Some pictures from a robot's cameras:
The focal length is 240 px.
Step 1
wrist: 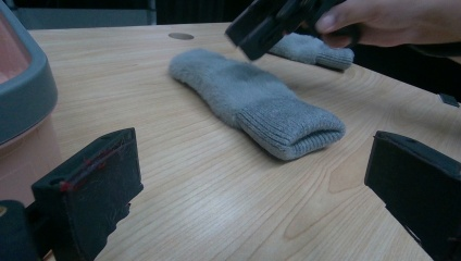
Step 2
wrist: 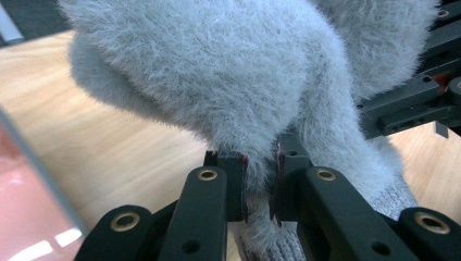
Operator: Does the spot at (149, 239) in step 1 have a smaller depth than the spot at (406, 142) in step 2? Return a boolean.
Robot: true
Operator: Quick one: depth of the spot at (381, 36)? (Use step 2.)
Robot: 10.0 centimeters
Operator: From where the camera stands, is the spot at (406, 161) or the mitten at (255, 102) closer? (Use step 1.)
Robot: the spot at (406, 161)
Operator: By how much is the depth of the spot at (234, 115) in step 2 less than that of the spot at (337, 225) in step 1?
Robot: 7.6 centimeters
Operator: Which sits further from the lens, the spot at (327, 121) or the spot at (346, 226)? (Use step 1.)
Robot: the spot at (327, 121)
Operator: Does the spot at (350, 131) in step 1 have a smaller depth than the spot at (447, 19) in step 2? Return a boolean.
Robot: false
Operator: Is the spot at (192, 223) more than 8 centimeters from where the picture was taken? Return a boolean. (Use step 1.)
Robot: true
